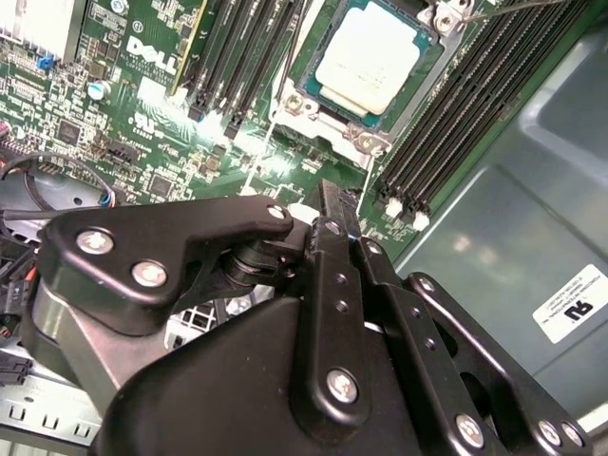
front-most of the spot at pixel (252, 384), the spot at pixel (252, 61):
spot at pixel (252, 384)
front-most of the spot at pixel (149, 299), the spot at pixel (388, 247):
spot at pixel (149, 299)
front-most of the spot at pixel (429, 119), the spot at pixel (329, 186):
spot at pixel (329, 186)
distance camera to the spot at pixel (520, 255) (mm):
172
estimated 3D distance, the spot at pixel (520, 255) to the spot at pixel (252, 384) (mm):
155
